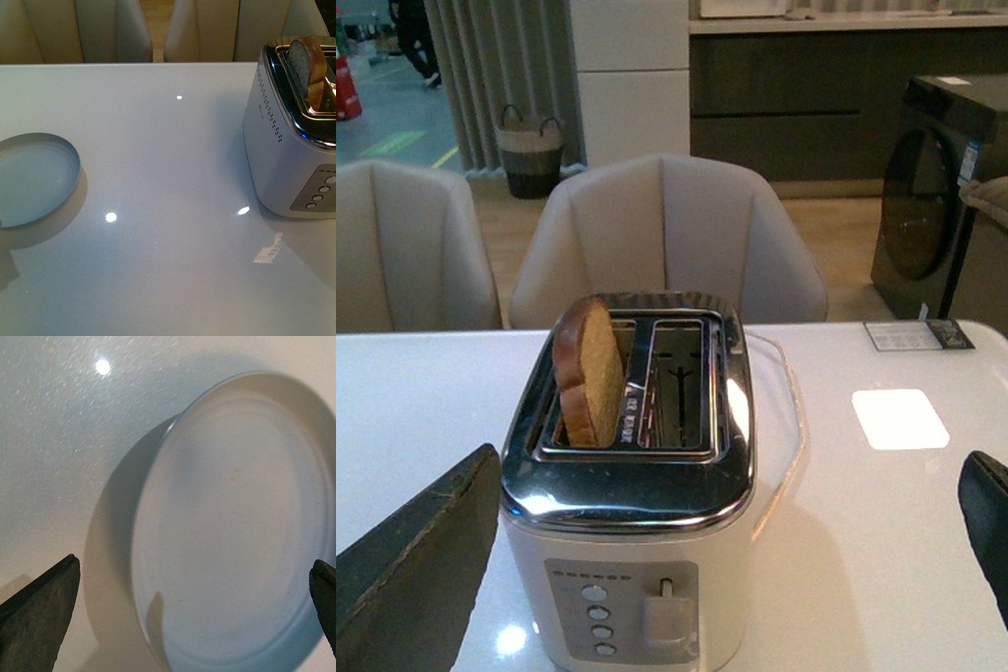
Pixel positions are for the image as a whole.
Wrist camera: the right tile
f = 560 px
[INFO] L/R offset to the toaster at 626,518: Left: 38 mm
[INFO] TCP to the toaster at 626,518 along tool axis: 126 mm
